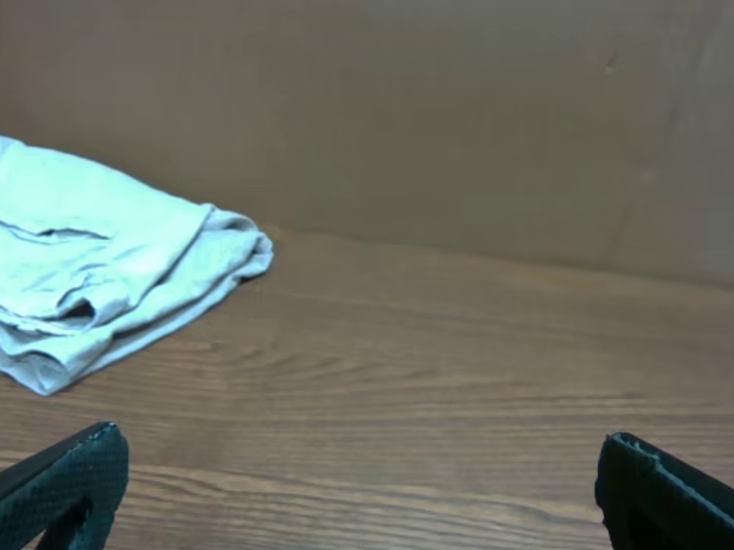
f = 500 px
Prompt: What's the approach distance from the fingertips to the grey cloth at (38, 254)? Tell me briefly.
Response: 301 mm from the fingertips.

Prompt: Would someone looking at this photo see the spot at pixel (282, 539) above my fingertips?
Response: No.

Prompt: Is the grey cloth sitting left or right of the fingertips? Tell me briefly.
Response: Hmm, left.

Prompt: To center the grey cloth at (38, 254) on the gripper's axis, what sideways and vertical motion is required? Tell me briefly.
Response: Shift 269 mm left and 90 mm down.

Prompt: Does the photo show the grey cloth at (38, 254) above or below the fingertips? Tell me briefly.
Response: In the photo, the grey cloth at (38, 254) is above the fingertips.

